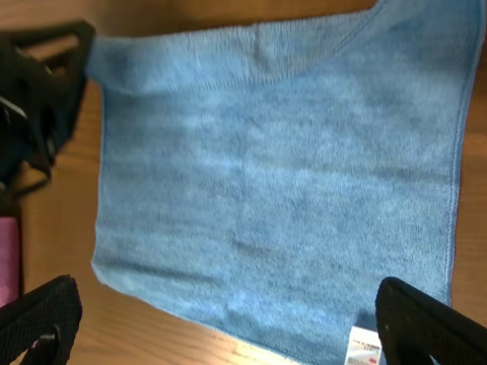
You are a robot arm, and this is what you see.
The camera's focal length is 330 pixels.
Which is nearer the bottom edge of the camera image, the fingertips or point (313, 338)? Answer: Point (313, 338).
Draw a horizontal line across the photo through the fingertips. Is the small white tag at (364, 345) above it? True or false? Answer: False.
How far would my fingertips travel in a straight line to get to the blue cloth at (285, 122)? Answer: 7.1 inches.
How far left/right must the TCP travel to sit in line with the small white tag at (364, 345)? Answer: 3.8 inches right.
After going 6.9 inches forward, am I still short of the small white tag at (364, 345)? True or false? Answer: False.
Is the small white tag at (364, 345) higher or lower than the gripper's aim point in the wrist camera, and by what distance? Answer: 4.9 inches down.
